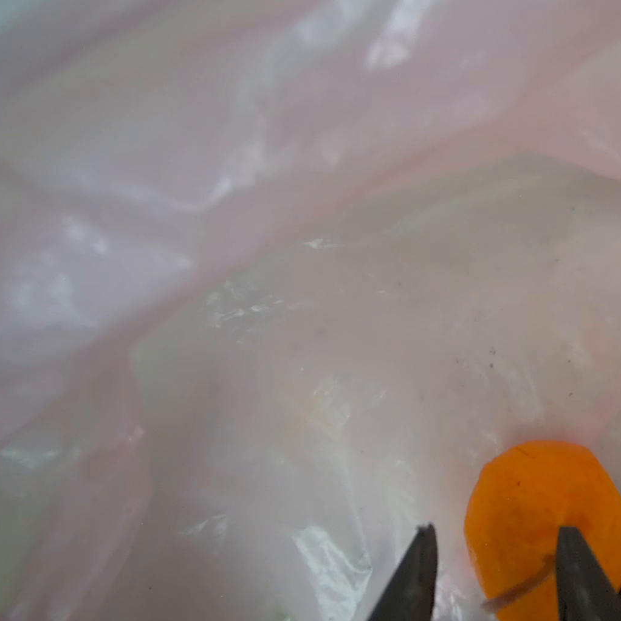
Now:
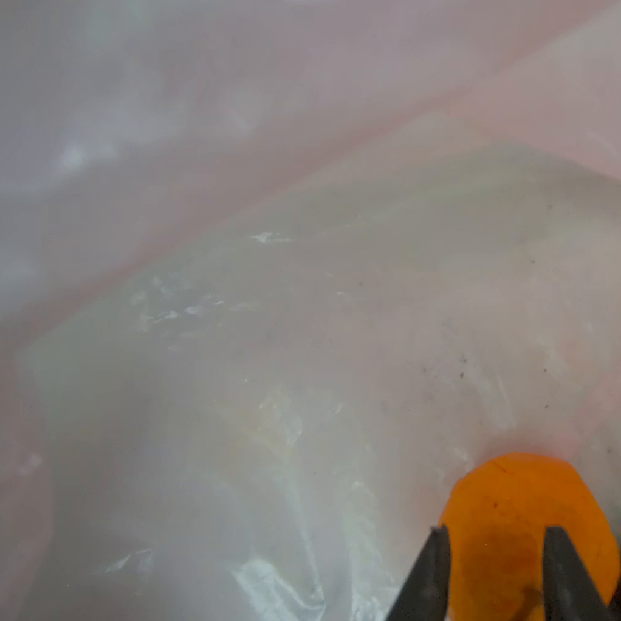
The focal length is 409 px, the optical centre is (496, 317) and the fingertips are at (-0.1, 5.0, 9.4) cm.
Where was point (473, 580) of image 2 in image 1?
[500, 549]
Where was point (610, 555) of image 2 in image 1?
out of view
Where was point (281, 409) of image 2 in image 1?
[332, 395]
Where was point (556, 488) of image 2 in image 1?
[574, 469]
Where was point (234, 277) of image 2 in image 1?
[291, 279]
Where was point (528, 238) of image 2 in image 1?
[552, 239]
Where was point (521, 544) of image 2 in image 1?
[541, 518]
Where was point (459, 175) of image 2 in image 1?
[487, 183]
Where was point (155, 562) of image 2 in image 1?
[228, 526]
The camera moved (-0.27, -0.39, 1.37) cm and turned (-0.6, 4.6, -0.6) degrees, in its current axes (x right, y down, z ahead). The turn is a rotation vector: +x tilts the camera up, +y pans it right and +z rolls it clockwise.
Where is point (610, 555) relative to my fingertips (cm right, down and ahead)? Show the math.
Match in image 1: out of view, so can't triangulate
Estimated depth ≈ 11.2 cm
Right of the camera ≈ 3.1 cm
Down from the camera ≈ 6.1 cm
From the fingertips = (right, down, depth) − fingertips = (3.1, 6.1, 11.2) − (-0.1, 5.0, 9.4) = (3.2, 1.1, 1.8) cm
Would the fingertips close on that exact spot? maybe
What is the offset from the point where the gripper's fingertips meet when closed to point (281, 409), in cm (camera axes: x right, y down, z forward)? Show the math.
Match in image 1: (332, 395)
Lens distortion: small
Corrected for the turn = (332, 395) rotated by (0.6, -4.6, 0.6) degrees = (292, 391)
Shift in y = 391 − 409 = -18 px
Pixels from centre = 391 − 317 = 74 px
Depth = (focal length × move down − pixels from centre × move ahead) ÷ shift = (409 × (-0.39) − 74 × 1.37) ÷ (-18) = (-159.51 − 101.38) ÷ (-18) = -260.89 ÷ (-18) = 14.5 cm
Right of the camera ≈ -7.6 cm
Down from the camera ≈ 3.0 cm
From the fingertips = (right, down, depth) − fingertips = (-7.6, 3.0, 14.5) − (-0.1, 5.0, 9.4) = (-7.5, -2.0, 5.1) cm
Would the fingertips close on that exact spot? no
